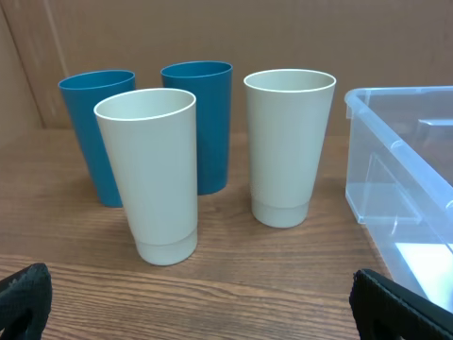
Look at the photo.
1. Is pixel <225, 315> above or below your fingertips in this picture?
below
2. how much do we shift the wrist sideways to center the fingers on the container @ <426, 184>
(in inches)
right: 5.3
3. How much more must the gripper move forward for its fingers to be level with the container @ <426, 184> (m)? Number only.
0.092
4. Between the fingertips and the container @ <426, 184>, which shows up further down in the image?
the fingertips
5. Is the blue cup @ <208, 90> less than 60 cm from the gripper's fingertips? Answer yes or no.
yes
